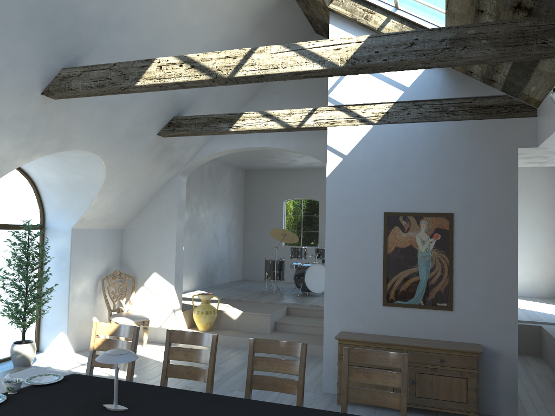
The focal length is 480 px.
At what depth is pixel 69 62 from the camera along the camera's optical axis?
14.8ft

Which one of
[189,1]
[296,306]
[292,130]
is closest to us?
[189,1]

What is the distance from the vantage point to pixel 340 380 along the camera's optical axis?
5.15 meters

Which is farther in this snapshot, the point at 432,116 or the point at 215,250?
the point at 215,250

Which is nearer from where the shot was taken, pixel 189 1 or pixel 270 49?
pixel 270 49

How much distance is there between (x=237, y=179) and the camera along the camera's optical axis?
41.0ft

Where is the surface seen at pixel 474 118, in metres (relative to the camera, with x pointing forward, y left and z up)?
(5.18, -2.12, 0.96)

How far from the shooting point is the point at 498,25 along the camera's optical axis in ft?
10.8

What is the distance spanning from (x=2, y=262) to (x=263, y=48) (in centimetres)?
485

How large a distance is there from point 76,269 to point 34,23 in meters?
4.02

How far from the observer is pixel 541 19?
3217 mm

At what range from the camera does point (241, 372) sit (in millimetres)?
6210

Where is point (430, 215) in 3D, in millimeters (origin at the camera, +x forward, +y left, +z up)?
(5248, -1672, -86)

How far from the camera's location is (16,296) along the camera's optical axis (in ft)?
20.0

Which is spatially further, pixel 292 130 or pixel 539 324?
pixel 539 324

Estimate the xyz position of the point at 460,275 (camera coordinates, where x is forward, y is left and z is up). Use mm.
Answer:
(5125, -1951, -720)

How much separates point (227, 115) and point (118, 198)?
2252mm

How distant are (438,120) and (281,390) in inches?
132

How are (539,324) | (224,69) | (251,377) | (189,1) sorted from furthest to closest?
(539,324) → (189,1) → (224,69) → (251,377)

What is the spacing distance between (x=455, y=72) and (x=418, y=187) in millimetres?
1317

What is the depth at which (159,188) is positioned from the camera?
7739 mm

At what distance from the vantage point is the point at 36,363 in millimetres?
6406

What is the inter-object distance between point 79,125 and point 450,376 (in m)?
4.72
